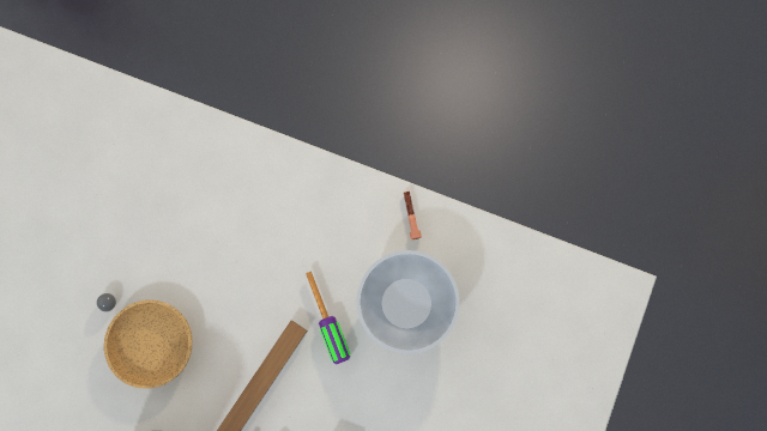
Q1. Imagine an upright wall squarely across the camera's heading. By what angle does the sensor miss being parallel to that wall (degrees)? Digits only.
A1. 81

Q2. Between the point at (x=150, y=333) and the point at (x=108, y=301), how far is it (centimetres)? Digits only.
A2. 6.9

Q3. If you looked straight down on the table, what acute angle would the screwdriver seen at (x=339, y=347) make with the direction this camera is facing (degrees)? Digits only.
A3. 23

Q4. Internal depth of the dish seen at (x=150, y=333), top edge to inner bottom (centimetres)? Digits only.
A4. 2.0

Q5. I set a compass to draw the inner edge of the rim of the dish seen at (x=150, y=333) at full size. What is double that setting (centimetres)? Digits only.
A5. 10.6

